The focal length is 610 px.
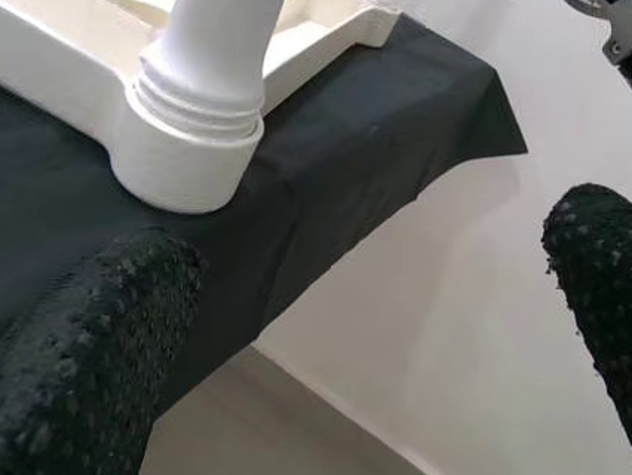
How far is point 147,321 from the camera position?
81mm

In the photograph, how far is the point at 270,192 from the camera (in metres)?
0.310

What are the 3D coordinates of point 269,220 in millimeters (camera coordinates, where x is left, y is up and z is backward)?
(25, 9, -322)

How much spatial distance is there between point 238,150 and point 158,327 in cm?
18.1

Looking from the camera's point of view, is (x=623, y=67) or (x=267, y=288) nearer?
(x=623, y=67)

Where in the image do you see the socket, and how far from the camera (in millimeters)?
[189, 134], 250 millimeters

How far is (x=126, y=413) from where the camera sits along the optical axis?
7.5 cm

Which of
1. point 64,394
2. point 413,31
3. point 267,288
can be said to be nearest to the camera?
point 64,394

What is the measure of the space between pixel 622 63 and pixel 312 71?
220 mm

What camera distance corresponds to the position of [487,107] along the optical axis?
640mm

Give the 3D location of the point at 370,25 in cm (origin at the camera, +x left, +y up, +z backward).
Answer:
(-4.9, 19.0, -53.3)

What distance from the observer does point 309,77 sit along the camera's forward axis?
428 millimetres

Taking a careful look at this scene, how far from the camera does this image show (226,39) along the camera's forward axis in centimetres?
23.5

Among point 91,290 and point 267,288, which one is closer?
point 91,290

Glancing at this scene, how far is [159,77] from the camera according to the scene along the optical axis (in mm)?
246

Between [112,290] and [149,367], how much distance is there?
13 millimetres

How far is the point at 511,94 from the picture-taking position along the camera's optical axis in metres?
0.681

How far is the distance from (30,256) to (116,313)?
16.6 centimetres
